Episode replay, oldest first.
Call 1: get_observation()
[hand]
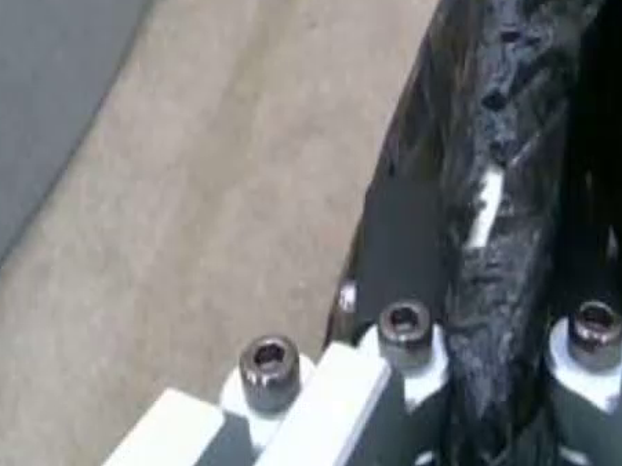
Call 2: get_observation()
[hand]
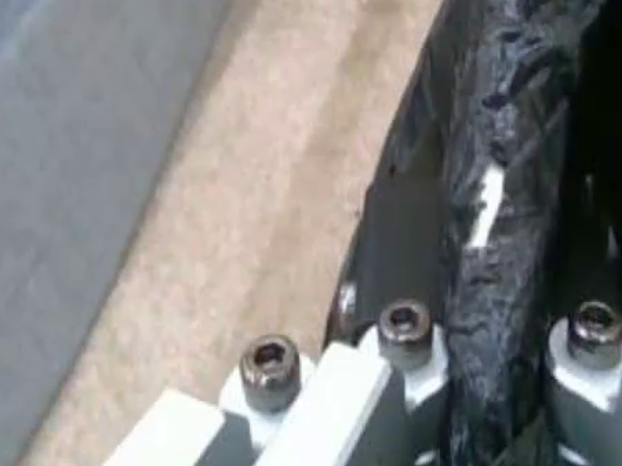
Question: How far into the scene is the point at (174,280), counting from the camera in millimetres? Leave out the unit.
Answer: 576

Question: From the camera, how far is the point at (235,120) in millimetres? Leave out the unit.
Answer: 648

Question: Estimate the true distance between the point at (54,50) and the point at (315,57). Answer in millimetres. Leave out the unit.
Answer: 240

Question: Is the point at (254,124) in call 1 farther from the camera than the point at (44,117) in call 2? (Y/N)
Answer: Y

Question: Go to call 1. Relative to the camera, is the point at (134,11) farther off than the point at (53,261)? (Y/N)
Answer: Y

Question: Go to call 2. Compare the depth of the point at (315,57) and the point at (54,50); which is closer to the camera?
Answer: point at (54,50)

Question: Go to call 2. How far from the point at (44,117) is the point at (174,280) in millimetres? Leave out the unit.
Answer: 137

